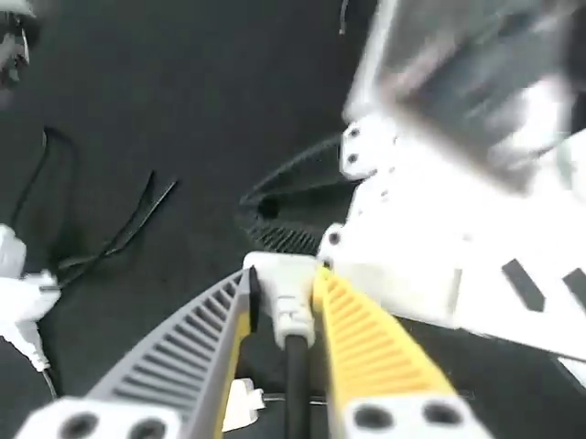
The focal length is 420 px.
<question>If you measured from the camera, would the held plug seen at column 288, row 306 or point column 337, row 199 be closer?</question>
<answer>The held plug seen at column 288, row 306 is in front.</answer>
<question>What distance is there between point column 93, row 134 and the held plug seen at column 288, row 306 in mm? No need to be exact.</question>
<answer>337 millimeters or so.</answer>
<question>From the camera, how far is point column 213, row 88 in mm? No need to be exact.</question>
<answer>Point column 213, row 88 sits about 360 millimeters away.</answer>
